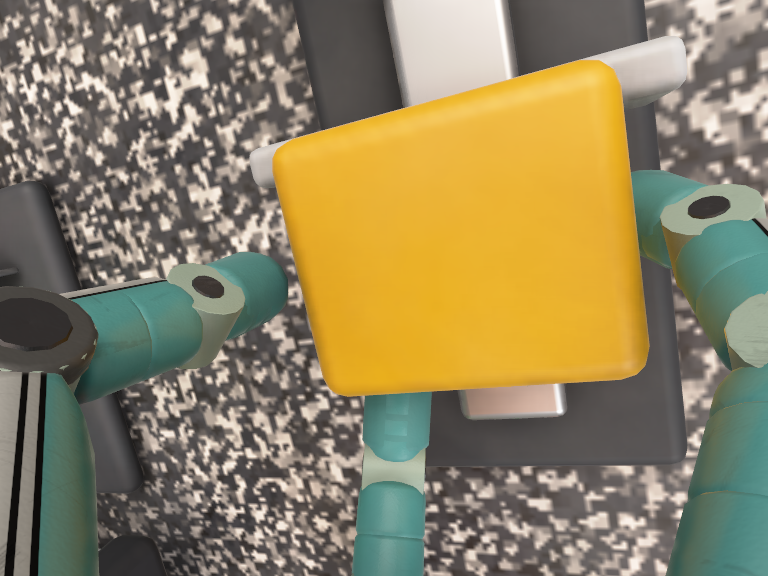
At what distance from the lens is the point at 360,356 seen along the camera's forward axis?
105 mm

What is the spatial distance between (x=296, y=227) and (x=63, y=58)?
19.3cm

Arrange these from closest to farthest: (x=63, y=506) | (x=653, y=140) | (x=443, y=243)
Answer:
(x=63, y=506), (x=443, y=243), (x=653, y=140)

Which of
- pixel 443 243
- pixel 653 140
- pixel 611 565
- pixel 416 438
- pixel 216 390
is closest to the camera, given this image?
pixel 443 243

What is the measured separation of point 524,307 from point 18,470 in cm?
7.9

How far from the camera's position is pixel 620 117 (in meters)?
0.082

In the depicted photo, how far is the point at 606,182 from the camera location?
0.083 metres

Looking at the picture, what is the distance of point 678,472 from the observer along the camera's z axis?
0.179m

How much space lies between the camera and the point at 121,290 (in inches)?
3.34

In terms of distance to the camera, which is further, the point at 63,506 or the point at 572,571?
the point at 572,571

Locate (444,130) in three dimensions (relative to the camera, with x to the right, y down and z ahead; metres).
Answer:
(0.011, -0.029, 0.088)

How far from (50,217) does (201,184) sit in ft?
0.279

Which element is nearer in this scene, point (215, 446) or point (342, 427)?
point (342, 427)

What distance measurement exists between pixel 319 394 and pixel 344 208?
0.140 metres

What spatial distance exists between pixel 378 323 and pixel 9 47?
0.804ft

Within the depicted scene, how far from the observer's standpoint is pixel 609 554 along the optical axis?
195 mm

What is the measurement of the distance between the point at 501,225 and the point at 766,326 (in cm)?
4.2

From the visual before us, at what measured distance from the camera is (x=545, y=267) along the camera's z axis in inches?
3.49

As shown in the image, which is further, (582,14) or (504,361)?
(582,14)

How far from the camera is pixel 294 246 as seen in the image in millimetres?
104

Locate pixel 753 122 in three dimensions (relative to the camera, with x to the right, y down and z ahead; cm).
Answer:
(11.3, -5.1, 14.7)

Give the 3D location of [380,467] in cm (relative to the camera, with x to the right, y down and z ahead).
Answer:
(-0.1, 4.7, 12.5)

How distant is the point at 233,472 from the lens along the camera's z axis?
0.247 meters
